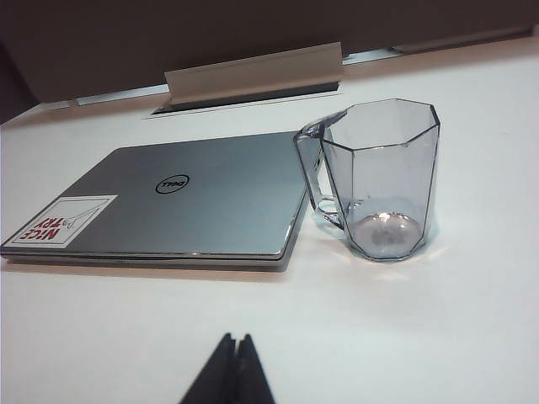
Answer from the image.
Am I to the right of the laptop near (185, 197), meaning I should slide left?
yes
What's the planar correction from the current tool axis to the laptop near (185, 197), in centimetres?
9.1 centimetres left, then 12.7 centimetres down
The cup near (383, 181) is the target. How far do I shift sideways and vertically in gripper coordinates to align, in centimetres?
7.7 centimetres right, then 3.9 centimetres down
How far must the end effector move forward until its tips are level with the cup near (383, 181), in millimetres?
roughly 161 millimetres
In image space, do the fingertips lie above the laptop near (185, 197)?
no
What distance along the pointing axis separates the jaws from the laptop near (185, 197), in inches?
roughly 11.2 inches
